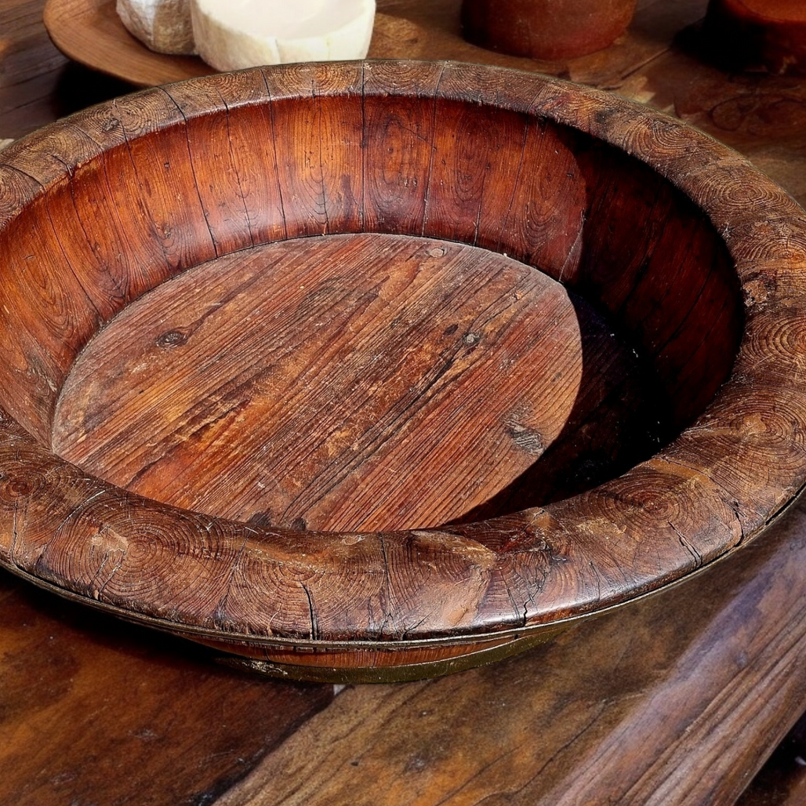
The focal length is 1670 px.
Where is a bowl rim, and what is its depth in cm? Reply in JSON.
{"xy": [374, 563], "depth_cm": 71.2}
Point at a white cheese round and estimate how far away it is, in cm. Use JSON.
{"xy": [281, 9], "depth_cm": 112.3}
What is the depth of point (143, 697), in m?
0.806
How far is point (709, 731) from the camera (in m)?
0.814
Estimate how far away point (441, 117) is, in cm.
99.0
